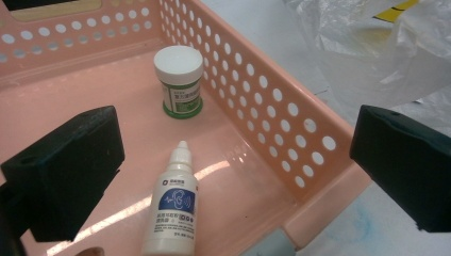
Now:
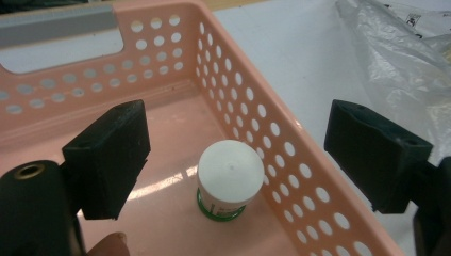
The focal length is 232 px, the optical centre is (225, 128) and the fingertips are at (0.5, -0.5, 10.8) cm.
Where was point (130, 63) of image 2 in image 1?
[108, 18]
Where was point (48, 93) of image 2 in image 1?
[45, 41]
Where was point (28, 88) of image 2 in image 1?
[28, 34]
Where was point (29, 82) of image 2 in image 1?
[29, 29]
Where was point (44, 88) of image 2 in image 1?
[41, 35]
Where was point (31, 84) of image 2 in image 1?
[30, 31]
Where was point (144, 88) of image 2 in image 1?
[121, 43]
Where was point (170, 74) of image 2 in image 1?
[142, 31]
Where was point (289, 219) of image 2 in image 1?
[231, 104]
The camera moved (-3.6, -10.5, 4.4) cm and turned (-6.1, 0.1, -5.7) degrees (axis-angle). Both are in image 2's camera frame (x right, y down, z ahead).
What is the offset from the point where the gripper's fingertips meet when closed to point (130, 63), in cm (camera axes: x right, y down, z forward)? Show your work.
In image 1: (108, 18)
Lens distortion: small
Without the rotation = (108, 18) rotated by (6.1, -0.1, 5.7) degrees = (114, -26)
Shift in y = -26 − 63 = -89 px
Pixels from centre = -26 − 128 = -154 px
Depth = (focal length × move down − pixels from centre × move ahead) / shift = (232 × (-10.5) − (-154) × 4.4) / (-89) = (-2436 − (-677.6)) / (-89) = -1758.4 / (-89) = 19.8 cm
Right of the camera = (x − centre x) × depth / focal length = (130 − 225) × 19.8 / 232 = -8.1 cm
Down from the camera = (y − centre y) × depth / focal length = (63 − 128) × 19.8 / 232 = -5.5 cm
Offset = (right, down, depth) − fingertips = (-8.1, -5.5, 19.8) − (0.5, -0.5, 10.8) = (-8.6, -5.0, 9.0) cm
Between the fingers? no
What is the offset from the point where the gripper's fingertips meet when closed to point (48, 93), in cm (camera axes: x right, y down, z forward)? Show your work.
In image 1: (45, 41)
Lens distortion: small
Without the rotation = (45, 41) rotated by (6.1, -0.1, 5.7) degrees = (46, -7)
Shift in y = -7 − 93 = -100 px
Pixels from centre = -7 − 128 = -135 px
Depth = (focal length × move down − pixels from centre × move ahead) / shift = (232 × (-10.5) − (-135) × 4.4) / (-100) = (-2436 − (-594)) / (-100) = -1842 / (-100) = 18.4 cm
Right of the camera ≈ -14.2 cm
Down from the camera ≈ -2.8 cm
Offset = (right, down, depth) − fingertips = (-14.2, -2.8, 18.4) − (0.5, -0.5, 10.8) = (-14.7, -2.3, 7.6) cm
Between the fingers? no
